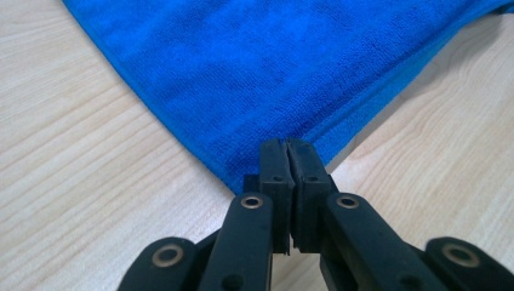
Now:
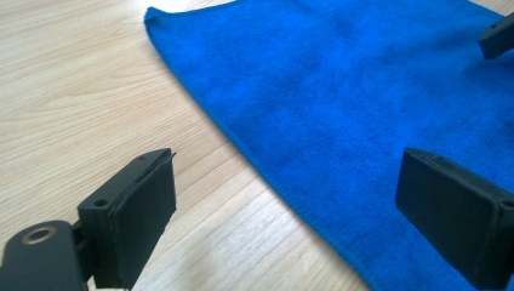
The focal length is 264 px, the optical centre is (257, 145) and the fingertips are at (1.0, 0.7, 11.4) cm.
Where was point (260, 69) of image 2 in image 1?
[164, 9]
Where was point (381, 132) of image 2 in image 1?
[275, 61]
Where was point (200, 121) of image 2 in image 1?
[98, 63]
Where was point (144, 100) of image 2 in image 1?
[46, 44]
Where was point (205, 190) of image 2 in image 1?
[95, 125]
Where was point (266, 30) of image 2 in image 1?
out of view
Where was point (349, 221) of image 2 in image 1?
[222, 139]
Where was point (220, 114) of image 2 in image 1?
[115, 54]
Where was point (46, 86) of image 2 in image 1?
out of view
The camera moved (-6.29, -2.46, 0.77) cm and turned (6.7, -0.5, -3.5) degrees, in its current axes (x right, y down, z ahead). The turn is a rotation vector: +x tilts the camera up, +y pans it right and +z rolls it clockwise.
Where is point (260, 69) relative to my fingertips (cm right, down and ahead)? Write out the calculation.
Match in image 1: (164, 9)
Lens distortion: small
With the camera's turn undone = (164, 9) rotated by (-6.7, 0.5, 3.5) degrees = (178, 41)
Shift in x = 178 − 260 = -82 px
Pixels from centre = 178 − 257 = -79 px
Depth = (focal length × move right − pixels from centre × move ahead) ÷ shift = (264 × (-6.29) − (-79) × 0.77) ÷ (-82) = (-1660.56 − (-60.83)) ÷ (-82) = -1599.73 ÷ (-82) = 19.5 cm
Right of the camera = (x − centre x) × depth ÷ focal length = (260 − 257) × 19.5 ÷ 264 = 0.2 cm
Down from the camera = (y − centre y) × depth ÷ focal length = (69 − 145) × 19.5 ÷ 264 = -5.6 cm
From the fingertips = (right, down, depth) − fingertips = (0.2, -5.6, 19.5) − (1.0, 0.7, 11.4) = (-0.8, -6.3, 8.1) cm
If I closed now, would that point be between the fingertips? no
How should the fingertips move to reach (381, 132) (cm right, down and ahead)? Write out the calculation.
Match in image 1: (275, 61)
Lens distortion: small
With the camera's turn undone = (275, 61) rotated by (-6.7, 0.5, 3.5) degrees = (281, 95)
Shift in x = 281 − 381 = -100 px
Pixels from centre = 281 − 257 = 24 px
Depth = (focal length × move right − pixels from centre × move ahead) ÷ shift = (264 × (-6.29) − 24 × 0.77) ÷ (-100) = (-1660.56 − 18.48) ÷ (-100) = -1679.04 ÷ (-100) = 16.8 cm
Right of the camera = (x − centre x) × depth ÷ focal length = (381 − 257) × 16.8 ÷ 264 = 7.9 cm
Down from the camera = (y − centre y) × depth ÷ focal length = (132 − 145) × 16.8 ÷ 264 = -0.8 cm
From the fingertips = (right, down, depth) − fingertips = (7.9, -0.8, 16.8) − (1.0, 0.7, 11.4) = (6.9, -1.5, 5.4) cm
If I closed now, would that point be between the fingertips? no
